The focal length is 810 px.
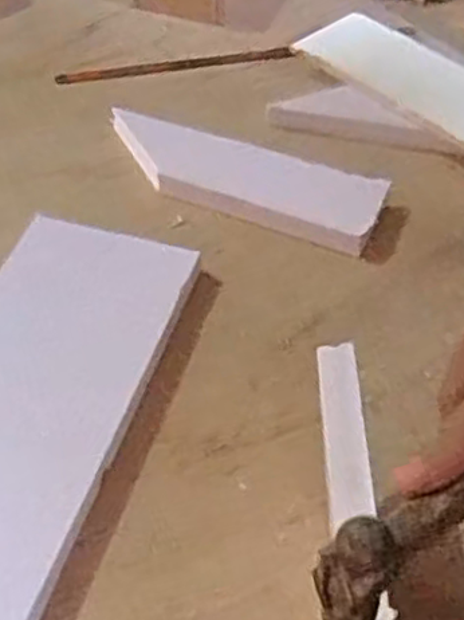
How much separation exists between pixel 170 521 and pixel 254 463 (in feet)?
0.18

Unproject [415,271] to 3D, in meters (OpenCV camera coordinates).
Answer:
(0.118, -0.025, 0.535)

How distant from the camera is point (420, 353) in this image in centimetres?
49.1

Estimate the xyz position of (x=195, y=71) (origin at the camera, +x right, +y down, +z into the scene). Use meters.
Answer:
(-0.032, -0.201, 0.675)

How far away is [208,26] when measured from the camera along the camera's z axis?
709mm

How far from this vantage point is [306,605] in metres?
0.40

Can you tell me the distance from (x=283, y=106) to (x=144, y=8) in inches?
7.94

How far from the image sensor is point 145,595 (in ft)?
1.31

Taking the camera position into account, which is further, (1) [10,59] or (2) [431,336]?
(1) [10,59]

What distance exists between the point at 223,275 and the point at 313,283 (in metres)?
0.06

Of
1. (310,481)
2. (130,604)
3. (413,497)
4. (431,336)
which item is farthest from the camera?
(431,336)

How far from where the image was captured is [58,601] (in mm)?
393

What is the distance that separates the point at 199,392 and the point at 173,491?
0.07 meters

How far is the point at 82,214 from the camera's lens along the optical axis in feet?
1.87

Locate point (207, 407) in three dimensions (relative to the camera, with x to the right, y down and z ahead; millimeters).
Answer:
(-15, 55, 468)

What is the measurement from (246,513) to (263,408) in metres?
0.07

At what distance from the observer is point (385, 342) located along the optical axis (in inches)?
19.61

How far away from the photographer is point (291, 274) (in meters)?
0.53

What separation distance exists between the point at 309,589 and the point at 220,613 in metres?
0.04

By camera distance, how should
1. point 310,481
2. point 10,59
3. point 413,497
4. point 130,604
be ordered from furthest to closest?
1. point 10,59
2. point 310,481
3. point 130,604
4. point 413,497

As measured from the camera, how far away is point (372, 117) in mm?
610

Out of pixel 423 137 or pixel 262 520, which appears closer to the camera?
pixel 262 520
